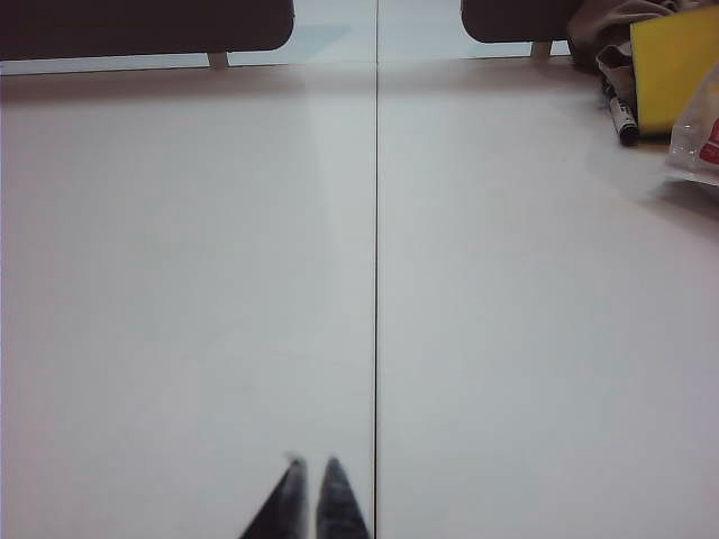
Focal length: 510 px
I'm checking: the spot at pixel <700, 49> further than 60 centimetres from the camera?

No

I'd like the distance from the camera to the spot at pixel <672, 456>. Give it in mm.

214 millimetres

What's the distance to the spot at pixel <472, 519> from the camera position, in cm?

19.7 centimetres

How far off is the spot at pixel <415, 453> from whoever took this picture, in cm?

21.9 centimetres

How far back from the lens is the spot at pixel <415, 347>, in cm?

26.7 centimetres

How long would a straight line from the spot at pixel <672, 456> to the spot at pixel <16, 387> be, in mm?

306 millimetres

